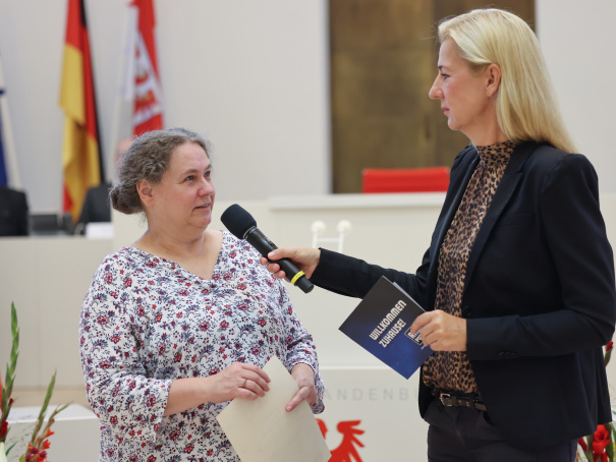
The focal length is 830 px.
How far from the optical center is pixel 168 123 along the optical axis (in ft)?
26.4

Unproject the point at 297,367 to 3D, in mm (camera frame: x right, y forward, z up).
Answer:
(-25, 2012, -331)

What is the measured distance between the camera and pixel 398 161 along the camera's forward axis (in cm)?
794

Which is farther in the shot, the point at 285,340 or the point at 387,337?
the point at 285,340

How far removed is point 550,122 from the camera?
158 centimetres

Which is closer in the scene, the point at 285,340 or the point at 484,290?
the point at 484,290

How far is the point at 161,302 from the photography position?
75.3 inches

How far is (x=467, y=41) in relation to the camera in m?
1.58

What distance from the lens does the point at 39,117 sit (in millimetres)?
8120

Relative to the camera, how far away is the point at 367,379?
3.28 m

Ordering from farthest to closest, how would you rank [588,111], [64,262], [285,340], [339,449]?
[588,111]
[64,262]
[339,449]
[285,340]

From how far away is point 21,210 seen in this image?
23.4ft

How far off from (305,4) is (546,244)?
6674 millimetres

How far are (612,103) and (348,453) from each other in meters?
5.27

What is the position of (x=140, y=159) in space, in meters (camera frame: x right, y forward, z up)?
(-0.41, 2.05, 0.18)

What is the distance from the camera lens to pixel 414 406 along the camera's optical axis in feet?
10.6

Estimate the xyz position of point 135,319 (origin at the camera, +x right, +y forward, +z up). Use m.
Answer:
(-0.39, 1.88, -0.20)

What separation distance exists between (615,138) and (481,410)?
6.38 m

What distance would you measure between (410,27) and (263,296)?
20.5ft

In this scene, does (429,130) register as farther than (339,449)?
Yes

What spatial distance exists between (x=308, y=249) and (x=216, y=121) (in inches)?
248

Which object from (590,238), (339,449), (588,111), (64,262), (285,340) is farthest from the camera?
(588,111)

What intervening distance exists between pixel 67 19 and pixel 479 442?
23.3 ft
